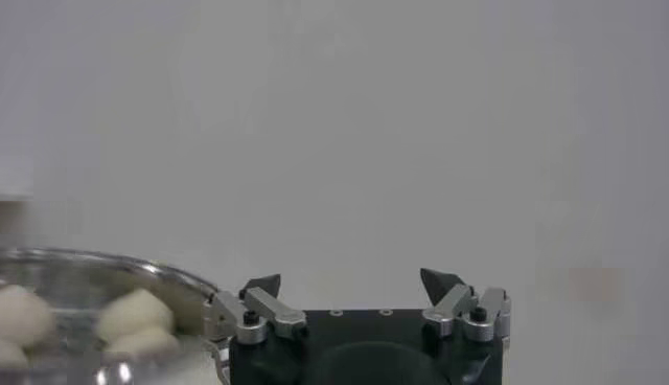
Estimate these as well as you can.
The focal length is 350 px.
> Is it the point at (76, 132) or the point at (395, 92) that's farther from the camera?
point at (76, 132)
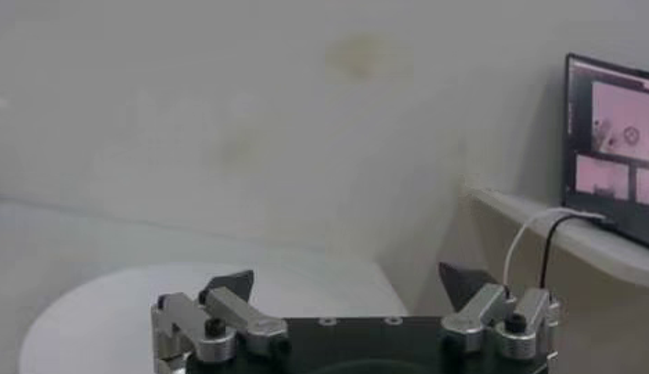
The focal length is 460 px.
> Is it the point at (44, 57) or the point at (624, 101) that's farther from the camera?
point at (624, 101)
